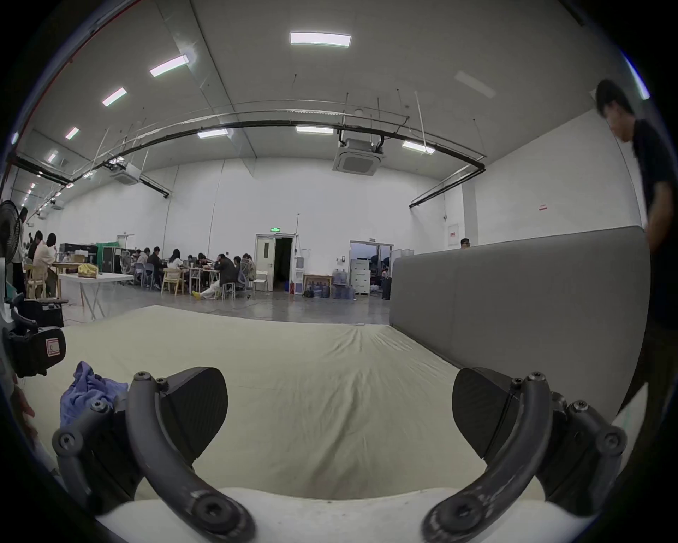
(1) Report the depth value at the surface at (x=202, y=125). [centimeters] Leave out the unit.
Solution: 414
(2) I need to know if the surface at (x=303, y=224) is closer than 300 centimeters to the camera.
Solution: no
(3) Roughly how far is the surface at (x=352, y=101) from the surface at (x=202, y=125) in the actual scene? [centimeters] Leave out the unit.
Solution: 456
